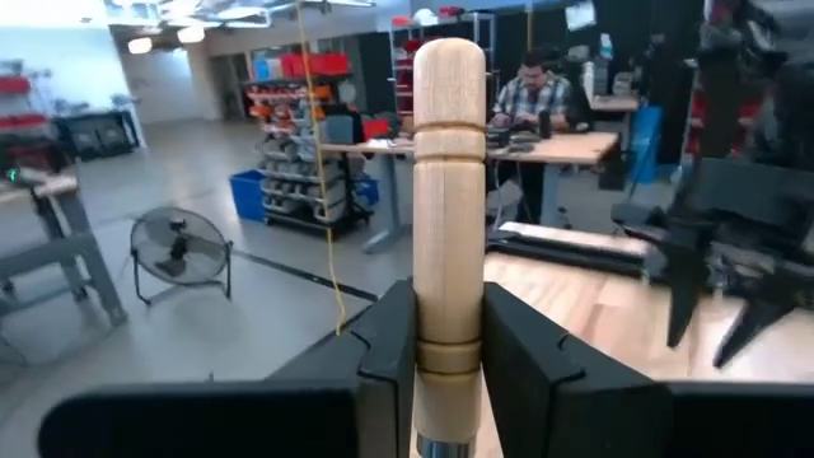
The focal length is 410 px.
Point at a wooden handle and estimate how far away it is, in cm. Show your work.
Pixel: (450, 62)
Edges: (413, 241), (483, 241)
Apparent size = 483 - 413 = 70 px
True size ≈ 1.7 cm
Depth = focal length * true size / apparent size = 410 * 1.7 / 70 = 10.0 cm
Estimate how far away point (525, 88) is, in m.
2.762
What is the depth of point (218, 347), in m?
2.176
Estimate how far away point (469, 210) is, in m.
0.096
